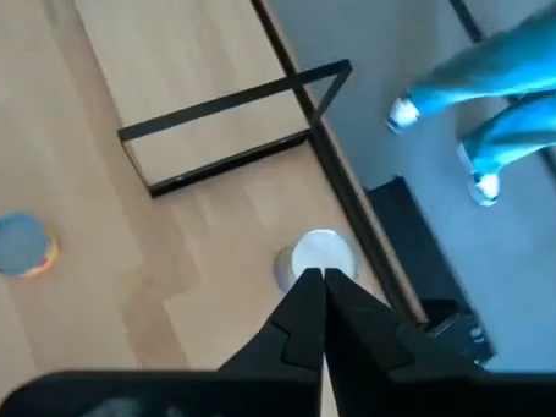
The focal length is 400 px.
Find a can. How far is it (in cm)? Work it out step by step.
Location: (18, 246)
Edges: (1, 274), (37, 220)
Size in the image = √((37 − 1)² + (274 − 220)²) = 65 px
Real size ≈ 6.3 cm
Depth = focal length × real size ÷ size in the image = 400 × 6.3 ÷ 65 = 38.8 cm
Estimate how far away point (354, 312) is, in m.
0.075
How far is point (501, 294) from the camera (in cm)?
149.2
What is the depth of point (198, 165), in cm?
43.4
